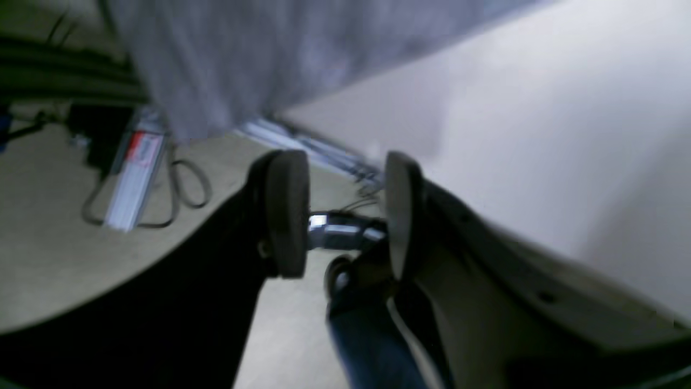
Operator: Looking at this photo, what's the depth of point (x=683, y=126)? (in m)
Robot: 0.190 m
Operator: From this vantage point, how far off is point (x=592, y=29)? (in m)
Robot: 0.154 m
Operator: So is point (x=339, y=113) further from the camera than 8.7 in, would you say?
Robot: nope
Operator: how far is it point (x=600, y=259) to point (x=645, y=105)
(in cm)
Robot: 10.6 cm
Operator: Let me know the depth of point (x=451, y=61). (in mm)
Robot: 144 mm
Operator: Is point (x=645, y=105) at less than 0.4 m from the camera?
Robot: yep
